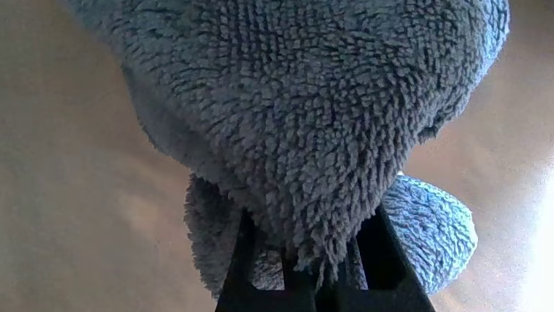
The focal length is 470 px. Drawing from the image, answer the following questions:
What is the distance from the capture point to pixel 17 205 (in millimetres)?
208

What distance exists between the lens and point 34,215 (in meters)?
0.213

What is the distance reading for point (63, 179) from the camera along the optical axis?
21.4cm

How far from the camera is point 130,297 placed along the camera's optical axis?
9.67 inches

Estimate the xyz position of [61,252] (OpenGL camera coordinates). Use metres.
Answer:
(-0.104, -0.047, -0.223)

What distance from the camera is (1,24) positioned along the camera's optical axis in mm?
190

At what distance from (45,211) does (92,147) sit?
0.038 metres

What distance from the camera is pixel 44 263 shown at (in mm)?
220

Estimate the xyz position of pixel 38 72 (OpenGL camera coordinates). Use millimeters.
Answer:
(-102, 36, -199)

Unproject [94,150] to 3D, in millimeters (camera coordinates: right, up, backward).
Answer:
(-84, 3, -215)

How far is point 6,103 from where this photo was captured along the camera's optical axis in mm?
198

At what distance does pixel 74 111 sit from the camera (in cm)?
20.8

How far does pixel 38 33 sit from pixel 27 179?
65 mm

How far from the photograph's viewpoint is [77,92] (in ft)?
0.677
